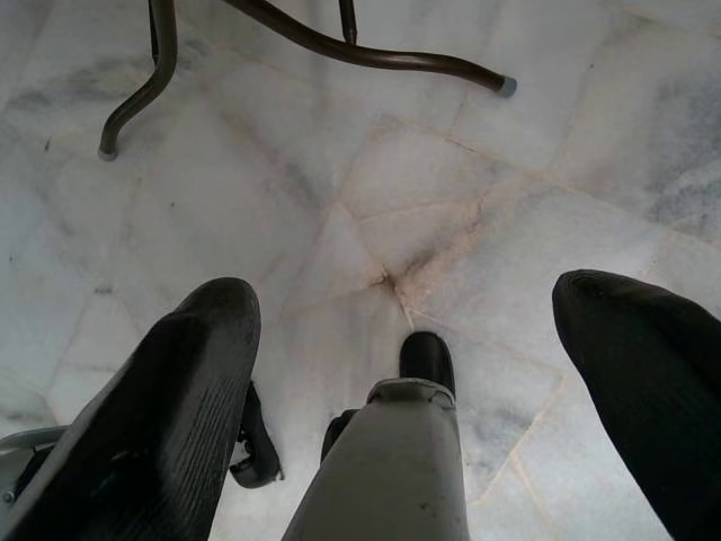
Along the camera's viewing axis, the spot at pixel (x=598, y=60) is 62 cm out.
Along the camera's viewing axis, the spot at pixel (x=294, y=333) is 67 cm out.
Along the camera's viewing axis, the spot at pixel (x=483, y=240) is 62 cm out.
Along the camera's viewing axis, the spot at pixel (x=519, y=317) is 61 cm out.
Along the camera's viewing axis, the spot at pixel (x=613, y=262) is 59 cm out.
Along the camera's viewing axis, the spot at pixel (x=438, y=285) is 63 cm out.
